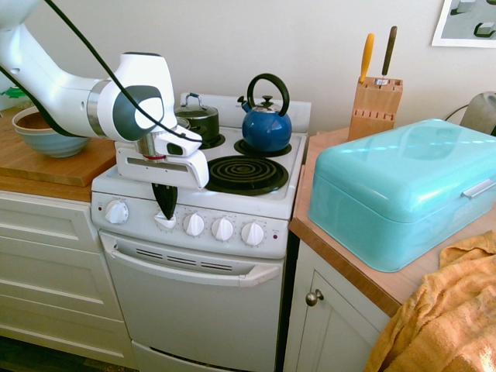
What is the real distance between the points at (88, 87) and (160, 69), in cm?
12.1
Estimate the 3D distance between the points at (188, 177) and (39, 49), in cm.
30.1
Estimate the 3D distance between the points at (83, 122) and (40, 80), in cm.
7.6
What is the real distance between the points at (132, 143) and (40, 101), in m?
0.19
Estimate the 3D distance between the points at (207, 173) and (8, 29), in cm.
36.7
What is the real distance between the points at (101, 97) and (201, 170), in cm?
21.6
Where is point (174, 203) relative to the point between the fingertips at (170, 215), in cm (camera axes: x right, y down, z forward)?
1.4, -2.9, -1.4
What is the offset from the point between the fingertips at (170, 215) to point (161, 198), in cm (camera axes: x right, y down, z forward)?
-1.0, -4.0, -3.3
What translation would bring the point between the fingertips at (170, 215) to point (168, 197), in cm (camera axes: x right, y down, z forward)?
0.7, -4.4, -4.1
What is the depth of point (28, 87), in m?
0.43
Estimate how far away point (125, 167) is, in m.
0.64
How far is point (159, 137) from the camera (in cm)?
55.7
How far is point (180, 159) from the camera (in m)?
0.57
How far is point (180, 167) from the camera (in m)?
0.60
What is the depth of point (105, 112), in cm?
44.0
